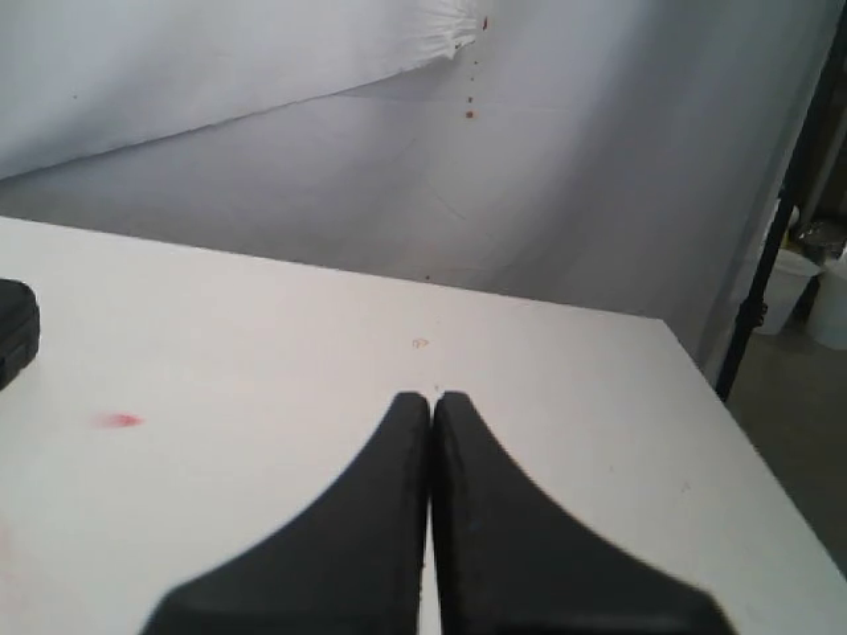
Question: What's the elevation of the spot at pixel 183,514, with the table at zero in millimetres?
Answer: approximately 0 millimetres

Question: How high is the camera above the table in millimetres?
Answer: approximately 300 millimetres

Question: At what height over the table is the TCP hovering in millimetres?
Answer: approximately 219 millimetres

